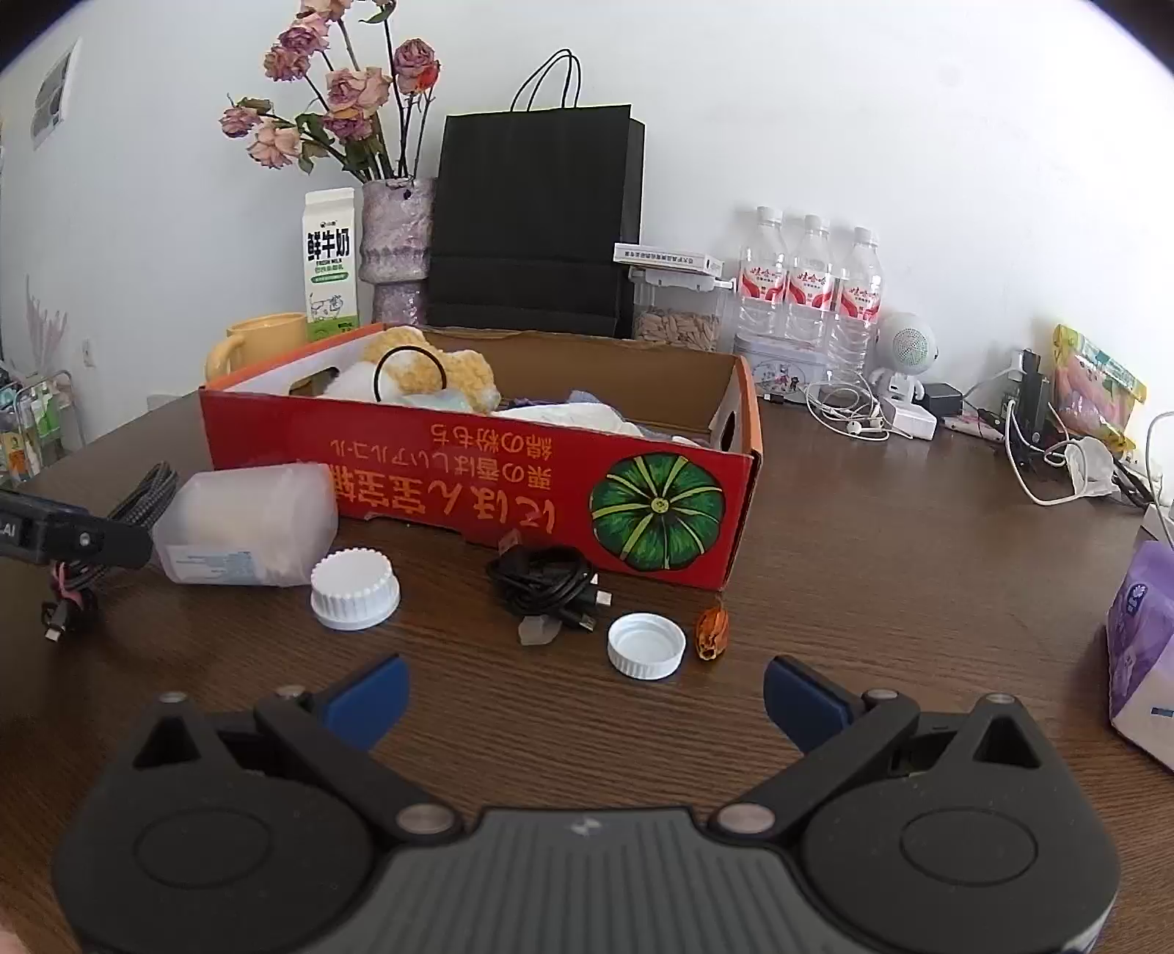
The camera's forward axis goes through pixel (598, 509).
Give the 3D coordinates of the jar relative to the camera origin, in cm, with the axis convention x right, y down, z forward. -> (-15.1, -0.2, 21.0)
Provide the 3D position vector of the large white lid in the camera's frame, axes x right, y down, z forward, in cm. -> (-9.7, 2.4, 21.2)
